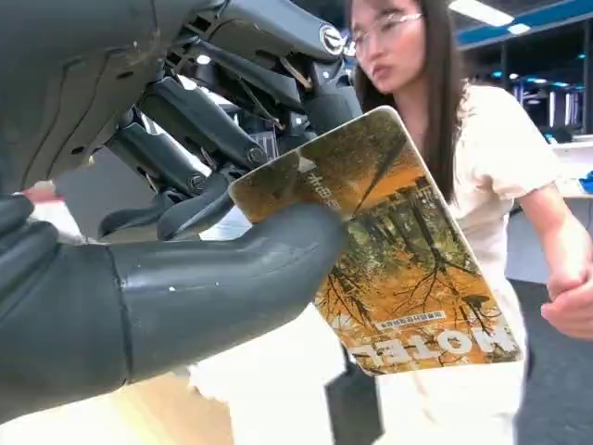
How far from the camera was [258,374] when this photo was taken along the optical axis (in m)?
0.34

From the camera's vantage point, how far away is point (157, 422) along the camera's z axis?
0.54 meters

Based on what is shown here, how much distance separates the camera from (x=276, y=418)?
0.36m

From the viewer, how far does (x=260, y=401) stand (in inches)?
13.66

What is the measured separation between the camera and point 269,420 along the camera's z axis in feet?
1.16
